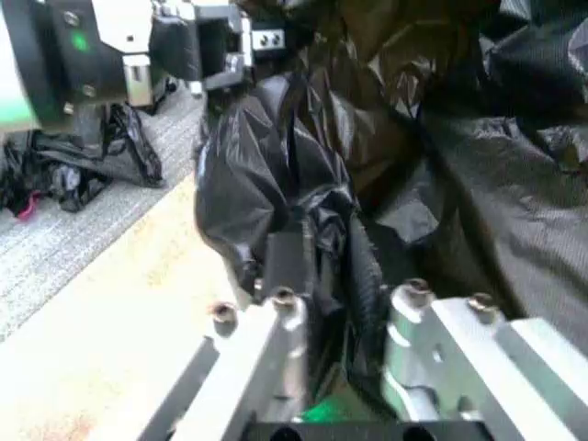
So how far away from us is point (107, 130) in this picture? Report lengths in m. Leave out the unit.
0.817
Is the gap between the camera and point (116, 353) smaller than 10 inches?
no
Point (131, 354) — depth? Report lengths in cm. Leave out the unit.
59.7
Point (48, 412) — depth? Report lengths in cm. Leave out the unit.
54.0
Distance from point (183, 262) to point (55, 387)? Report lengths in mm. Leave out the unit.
296
